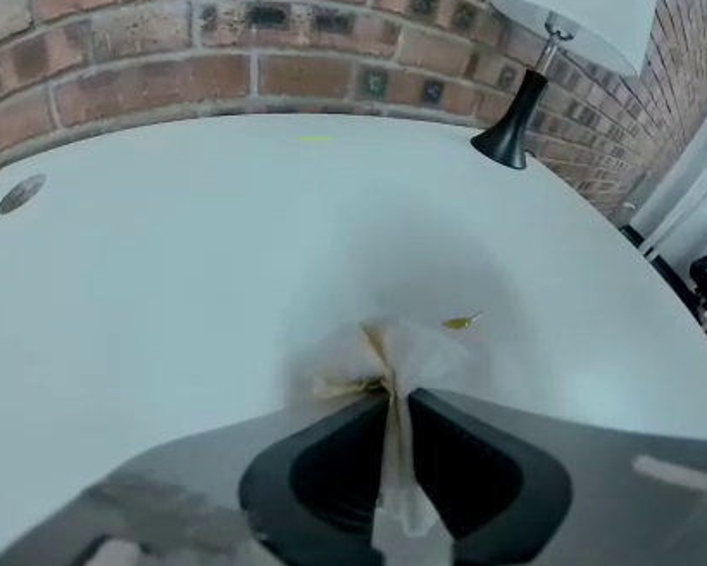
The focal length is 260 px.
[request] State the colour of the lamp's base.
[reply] Black
[request] Tell me: the crumpled tissue at (414, 351) or the point at (456, 73), which is nearer the camera?
[reply] crumpled tissue at (414, 351)
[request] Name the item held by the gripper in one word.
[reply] Tissue
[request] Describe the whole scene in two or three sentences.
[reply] A gripper holds a crumpled, pale tissue over a white tabletop with a couple of small yellowish marks on it. A lamp with a black base and a white shade stands near the far edge of the table. A brick wall runs behind the table.
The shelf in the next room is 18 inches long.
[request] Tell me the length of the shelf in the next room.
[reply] The shelf in the next room is 18 inches long.
[request] What's the depth of the point at (359, 126) in this frame? I need it in mm. Number only.
[reply] 298
